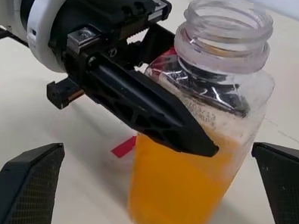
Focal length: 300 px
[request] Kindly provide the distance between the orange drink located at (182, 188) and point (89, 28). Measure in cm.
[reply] 9.4 cm.
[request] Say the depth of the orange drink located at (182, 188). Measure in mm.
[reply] 158 mm.
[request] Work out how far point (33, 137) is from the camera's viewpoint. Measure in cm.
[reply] 26.4 cm.
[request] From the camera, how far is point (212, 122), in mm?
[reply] 129 mm.
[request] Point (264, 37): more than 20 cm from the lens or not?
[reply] No.
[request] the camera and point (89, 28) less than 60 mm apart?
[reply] No.
